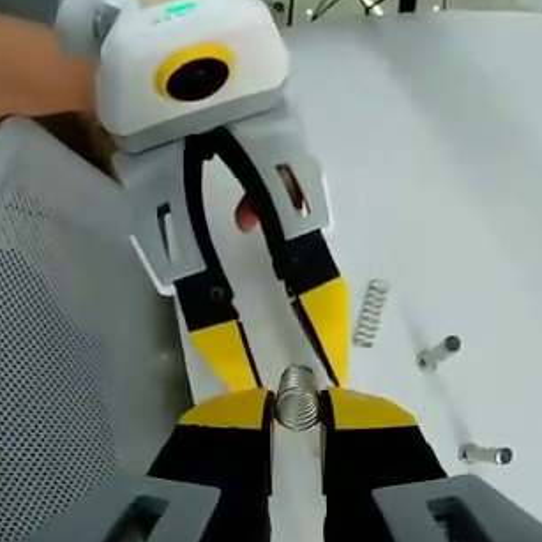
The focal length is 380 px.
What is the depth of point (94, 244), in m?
0.267
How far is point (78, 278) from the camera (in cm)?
24.4
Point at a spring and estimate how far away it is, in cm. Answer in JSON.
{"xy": [366, 331], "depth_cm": 27.5}
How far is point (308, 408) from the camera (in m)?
0.110
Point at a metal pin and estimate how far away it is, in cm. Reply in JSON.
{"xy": [429, 359], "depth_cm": 24.0}
